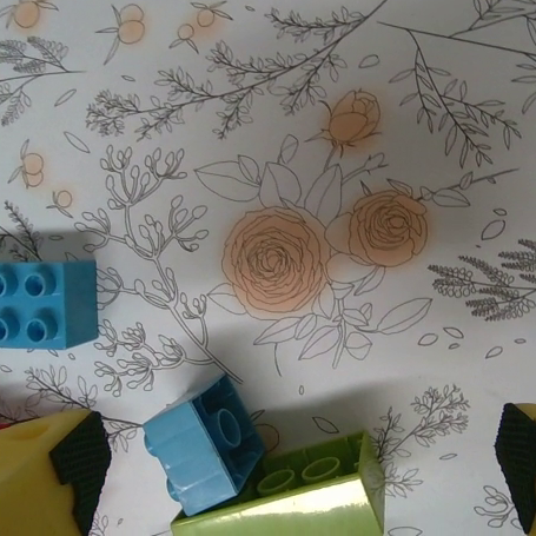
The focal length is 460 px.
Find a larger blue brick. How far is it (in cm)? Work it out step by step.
Pixel: (5, 304)
Edge pixels: (5, 263), (8, 347)
Apparent size = √((8 - 5)² + (347 - 263)²) = 84 px
Real size ≈ 3.1 cm
Depth = focal length · real size / apparent size = 460 · 3.1 / 84 = 17.0 cm
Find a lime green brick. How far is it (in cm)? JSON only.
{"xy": [293, 502], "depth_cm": 13.3}
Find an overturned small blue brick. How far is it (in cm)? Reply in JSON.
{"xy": [205, 443], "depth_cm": 13.8}
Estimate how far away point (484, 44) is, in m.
0.149
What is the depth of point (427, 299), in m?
0.155
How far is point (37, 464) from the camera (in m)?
0.070
